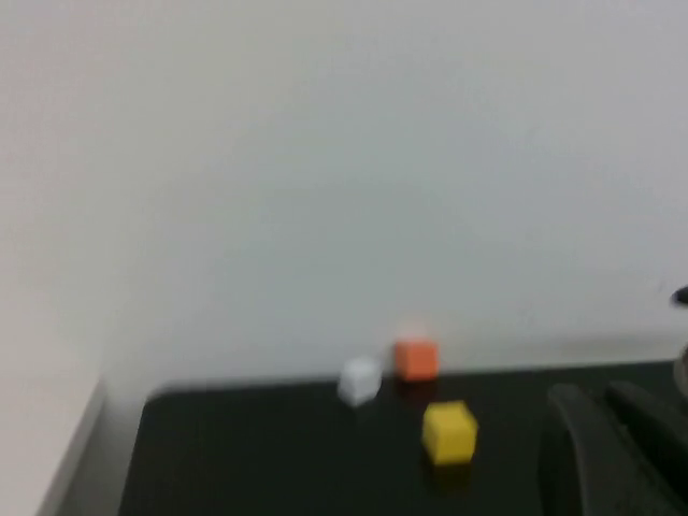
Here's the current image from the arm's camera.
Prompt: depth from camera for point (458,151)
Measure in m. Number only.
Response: 0.590

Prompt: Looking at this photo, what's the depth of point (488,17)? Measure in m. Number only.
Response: 0.544

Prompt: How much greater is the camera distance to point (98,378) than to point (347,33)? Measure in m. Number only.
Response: 0.102

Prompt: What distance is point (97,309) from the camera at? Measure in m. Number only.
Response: 0.606

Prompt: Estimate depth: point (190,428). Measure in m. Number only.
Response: 0.587

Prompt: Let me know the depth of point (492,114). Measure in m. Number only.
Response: 0.580

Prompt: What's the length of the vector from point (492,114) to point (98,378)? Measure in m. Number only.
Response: 0.449

